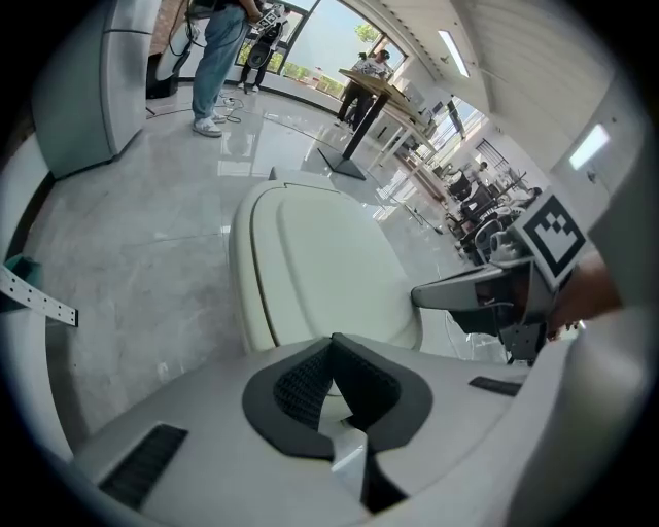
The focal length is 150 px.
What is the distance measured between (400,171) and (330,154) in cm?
198.8

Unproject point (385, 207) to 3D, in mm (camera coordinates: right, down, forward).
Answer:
(479, -476, 1270)

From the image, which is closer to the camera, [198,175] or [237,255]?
[237,255]

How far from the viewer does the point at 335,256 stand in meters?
0.15

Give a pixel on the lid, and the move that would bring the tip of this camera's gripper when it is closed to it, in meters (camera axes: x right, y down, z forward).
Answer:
(319,269), offset (-0.018, -0.047, 0.031)

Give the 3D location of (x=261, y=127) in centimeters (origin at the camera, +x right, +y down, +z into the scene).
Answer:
(-60.5, -117.2, 102.5)

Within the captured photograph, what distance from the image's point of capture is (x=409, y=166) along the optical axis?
345.5cm

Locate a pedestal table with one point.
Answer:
(370, 89)

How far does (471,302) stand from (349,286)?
4.58 inches

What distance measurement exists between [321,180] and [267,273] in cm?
18.7

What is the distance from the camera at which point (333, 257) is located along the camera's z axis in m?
0.15

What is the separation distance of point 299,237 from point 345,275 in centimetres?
5.8

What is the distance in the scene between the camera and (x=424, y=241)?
1.36 meters

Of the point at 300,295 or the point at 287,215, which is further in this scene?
the point at 287,215

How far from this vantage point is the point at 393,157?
10.249ft

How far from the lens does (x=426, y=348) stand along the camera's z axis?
2.430 ft

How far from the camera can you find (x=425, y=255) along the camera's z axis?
1.22 meters

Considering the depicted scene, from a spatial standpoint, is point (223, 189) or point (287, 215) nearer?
point (287, 215)

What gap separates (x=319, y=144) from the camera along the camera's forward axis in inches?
52.75
